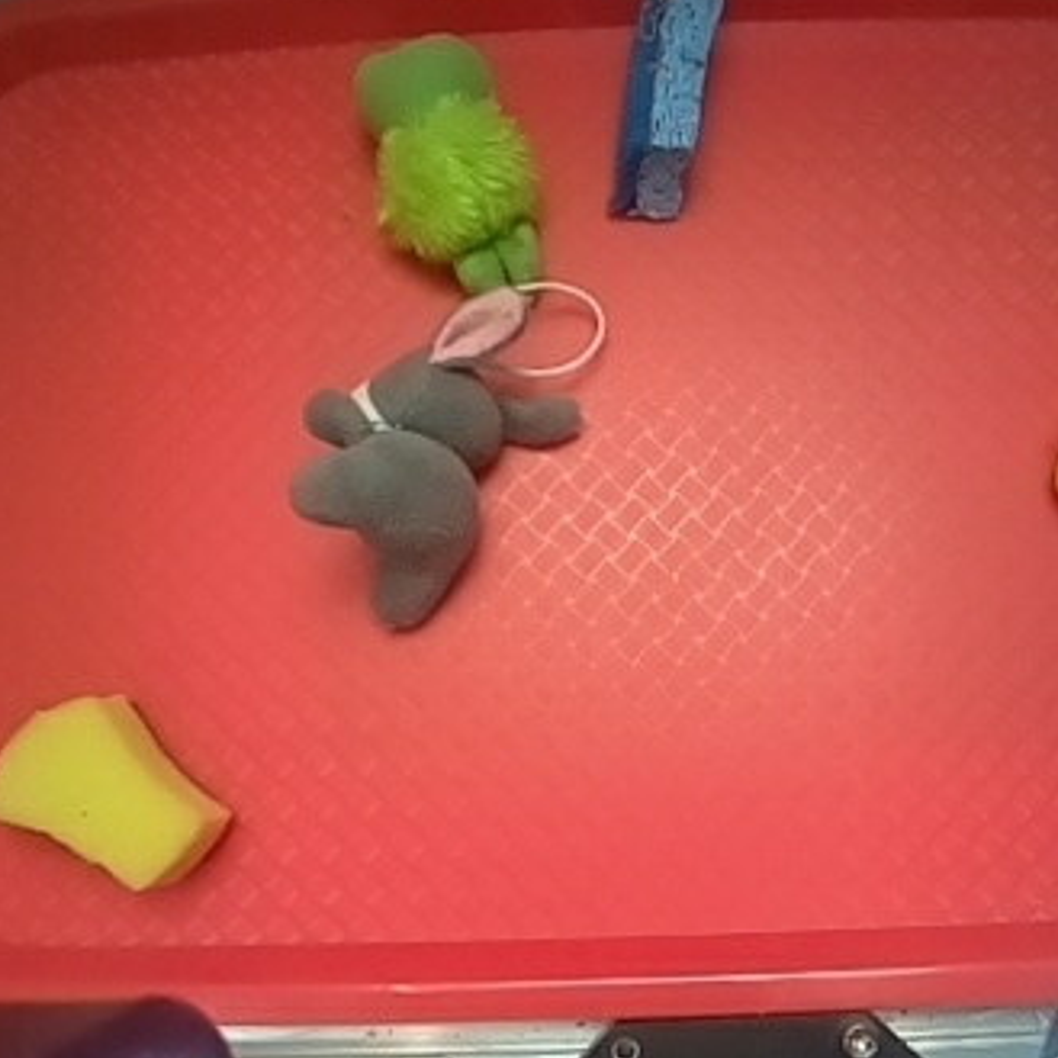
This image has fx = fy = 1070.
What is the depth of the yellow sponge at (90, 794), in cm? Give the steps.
True span ≈ 5.8 cm
Edge pixels: (22, 726), (174, 879)
Span in pixels = √((174 - 22)² + (879 - 726)²) = 216 px
Distance = focal length · true span / span in pixels = 1070 · 5.8 / 216 = 28.7 cm
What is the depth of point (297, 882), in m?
0.293
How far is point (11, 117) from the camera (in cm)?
31.9
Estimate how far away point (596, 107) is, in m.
0.314
